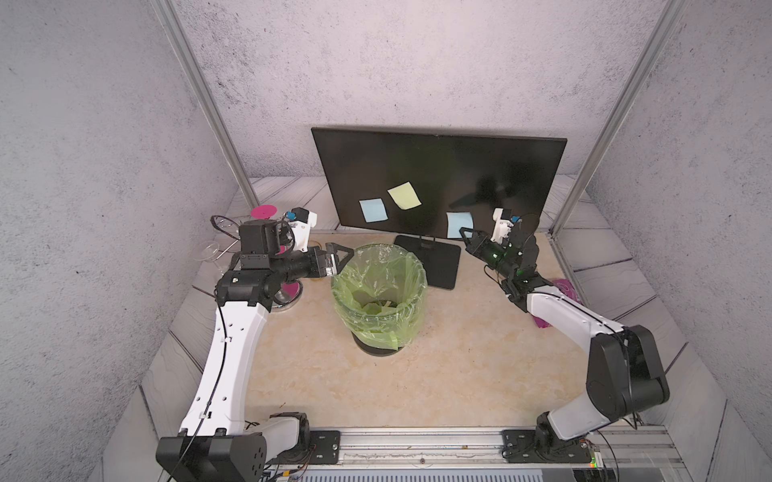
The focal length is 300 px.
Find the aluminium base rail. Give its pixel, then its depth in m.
(658, 445), 0.758 m
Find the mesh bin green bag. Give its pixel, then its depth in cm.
(378, 288), 89.2 cm
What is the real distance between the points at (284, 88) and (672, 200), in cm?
105.4
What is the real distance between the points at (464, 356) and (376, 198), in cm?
53.8
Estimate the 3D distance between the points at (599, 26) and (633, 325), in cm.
80.0
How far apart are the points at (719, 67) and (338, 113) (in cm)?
89.1
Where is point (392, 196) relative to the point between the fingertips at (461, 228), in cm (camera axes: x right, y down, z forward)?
-19.2, -9.8, 4.5
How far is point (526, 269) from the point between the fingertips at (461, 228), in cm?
22.4
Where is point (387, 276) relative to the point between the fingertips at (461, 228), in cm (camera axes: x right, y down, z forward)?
-20.7, 13.6, 3.3
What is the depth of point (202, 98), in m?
0.846
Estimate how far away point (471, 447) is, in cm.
75.7
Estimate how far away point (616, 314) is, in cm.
93.5
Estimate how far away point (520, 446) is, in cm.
73.7
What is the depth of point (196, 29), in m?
0.751
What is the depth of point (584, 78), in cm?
84.3
